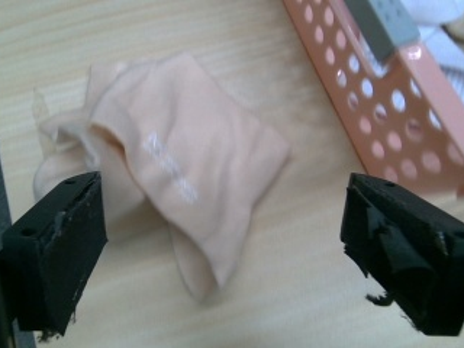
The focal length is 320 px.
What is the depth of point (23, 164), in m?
0.192
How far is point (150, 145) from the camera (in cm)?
16.5
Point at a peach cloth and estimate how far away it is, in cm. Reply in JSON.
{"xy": [183, 152], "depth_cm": 17.2}
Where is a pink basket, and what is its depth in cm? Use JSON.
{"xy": [422, 147], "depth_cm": 13.6}
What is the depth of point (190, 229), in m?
0.169
